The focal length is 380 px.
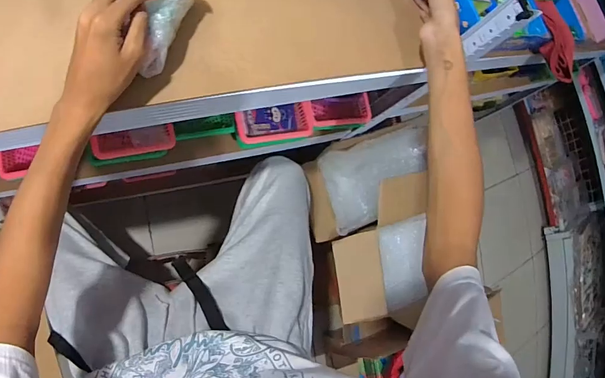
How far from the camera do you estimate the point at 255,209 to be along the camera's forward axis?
667mm

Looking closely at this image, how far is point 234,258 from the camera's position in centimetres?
61.2

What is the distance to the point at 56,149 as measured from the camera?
11.14 inches

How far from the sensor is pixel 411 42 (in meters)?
0.494

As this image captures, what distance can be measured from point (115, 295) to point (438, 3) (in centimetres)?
58.9

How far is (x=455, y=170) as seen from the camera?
0.395m

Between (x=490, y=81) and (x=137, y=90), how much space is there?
33.52 inches

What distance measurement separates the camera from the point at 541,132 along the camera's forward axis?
1.505 m

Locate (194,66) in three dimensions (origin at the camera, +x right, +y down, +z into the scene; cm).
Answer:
(-11.2, -12.9, 37.8)

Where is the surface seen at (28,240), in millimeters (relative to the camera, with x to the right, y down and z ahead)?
(-229, 53, 265)

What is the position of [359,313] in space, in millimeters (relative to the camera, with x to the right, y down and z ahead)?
(140, 273, 818)

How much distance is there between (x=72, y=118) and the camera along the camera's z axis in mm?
288

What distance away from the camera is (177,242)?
1047 mm

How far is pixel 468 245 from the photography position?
381 mm

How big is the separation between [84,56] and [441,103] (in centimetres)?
37.6

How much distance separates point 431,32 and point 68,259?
0.598 metres

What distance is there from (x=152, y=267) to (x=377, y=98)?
724 millimetres
